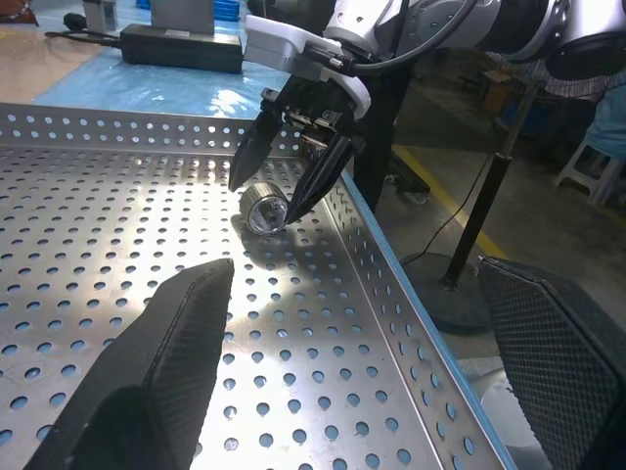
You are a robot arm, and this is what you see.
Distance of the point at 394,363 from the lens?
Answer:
About 20.4 centimetres from the camera.
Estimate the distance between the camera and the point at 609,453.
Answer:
Around 6.0 centimetres.
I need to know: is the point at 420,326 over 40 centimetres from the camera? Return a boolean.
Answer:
False
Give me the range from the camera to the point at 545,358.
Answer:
Maybe 7.4 centimetres.
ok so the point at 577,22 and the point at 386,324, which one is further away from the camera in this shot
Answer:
The point at 577,22, it's more distant.
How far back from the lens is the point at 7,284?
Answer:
The camera is 22.0 centimetres from the point at 7,284.
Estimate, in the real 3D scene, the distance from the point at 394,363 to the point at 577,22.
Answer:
Around 31.1 centimetres.
